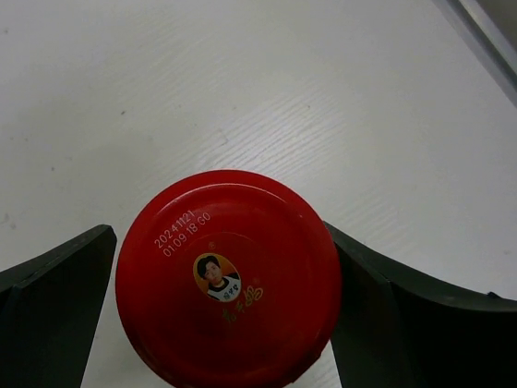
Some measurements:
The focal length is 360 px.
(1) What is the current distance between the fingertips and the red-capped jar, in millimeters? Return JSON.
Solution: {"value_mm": 46}
